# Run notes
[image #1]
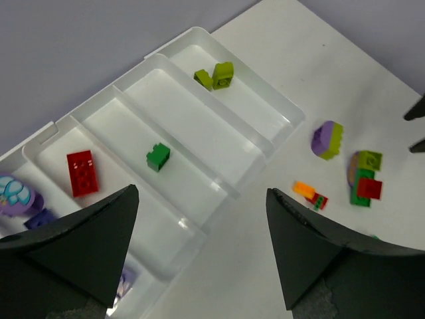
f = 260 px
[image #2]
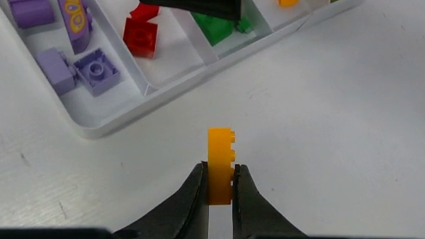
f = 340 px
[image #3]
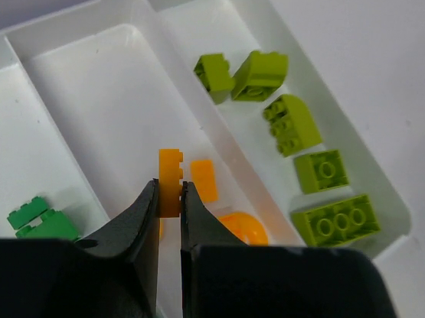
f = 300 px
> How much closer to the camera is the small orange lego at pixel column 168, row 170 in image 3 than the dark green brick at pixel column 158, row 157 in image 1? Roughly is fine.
24 centimetres
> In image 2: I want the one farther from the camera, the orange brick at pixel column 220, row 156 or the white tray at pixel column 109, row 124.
the white tray
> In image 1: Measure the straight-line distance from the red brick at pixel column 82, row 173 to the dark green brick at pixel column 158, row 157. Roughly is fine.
11 centimetres
